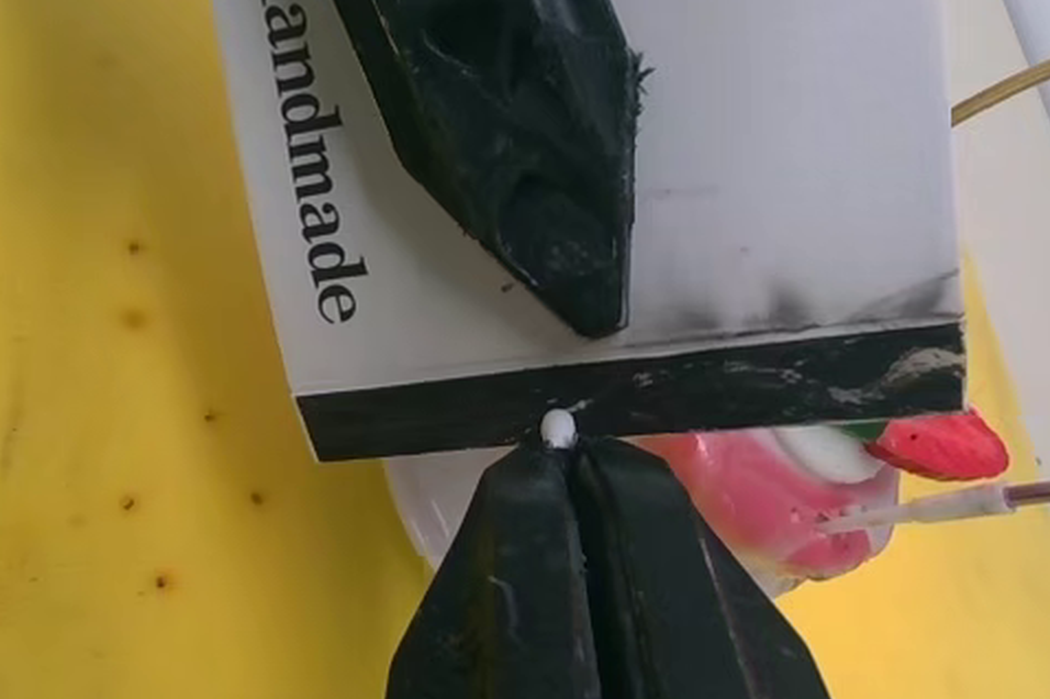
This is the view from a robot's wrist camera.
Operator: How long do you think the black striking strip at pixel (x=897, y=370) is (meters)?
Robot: 0.078 meters
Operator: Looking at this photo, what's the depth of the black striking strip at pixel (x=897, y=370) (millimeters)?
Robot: 93 millimeters
